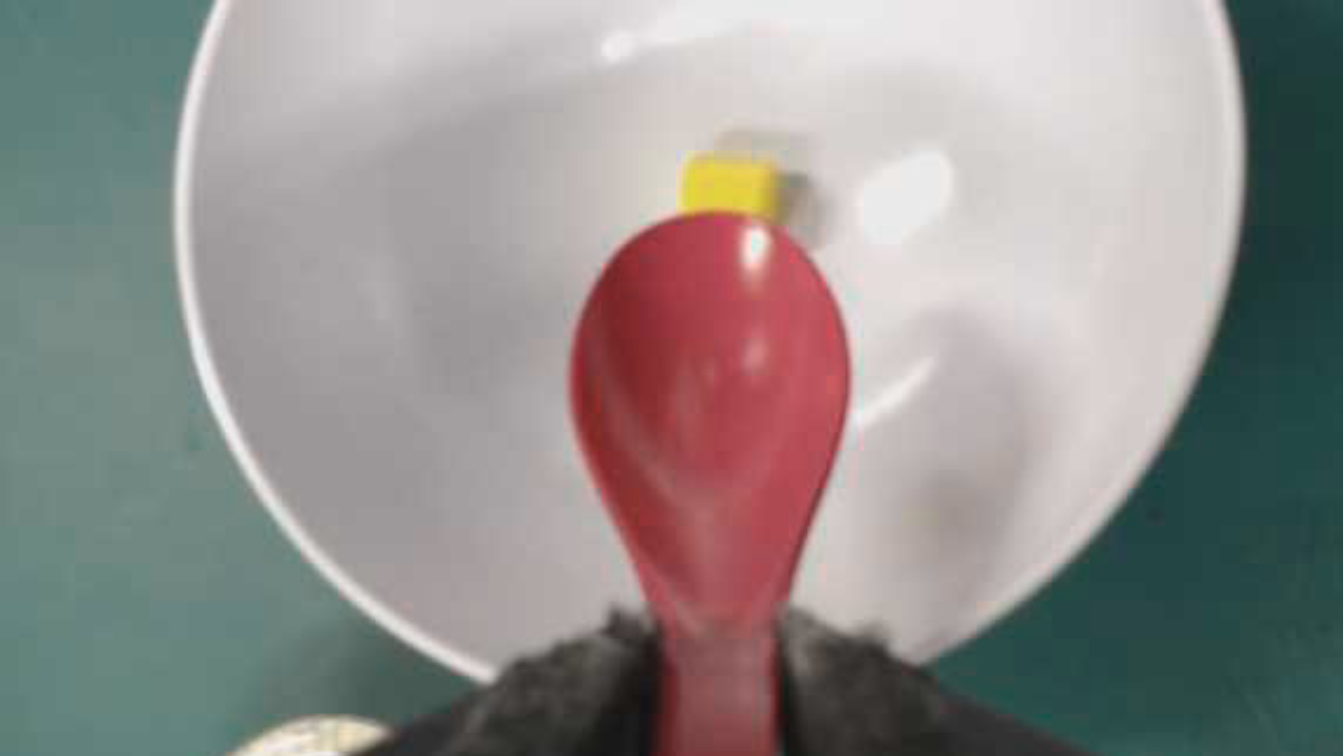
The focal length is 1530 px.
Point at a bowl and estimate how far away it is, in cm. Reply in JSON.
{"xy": [379, 308], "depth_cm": 24.1}
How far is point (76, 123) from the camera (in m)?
0.305
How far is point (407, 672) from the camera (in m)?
0.288
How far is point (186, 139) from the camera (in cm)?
22.2
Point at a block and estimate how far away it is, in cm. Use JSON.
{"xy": [733, 186], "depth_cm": 24.9}
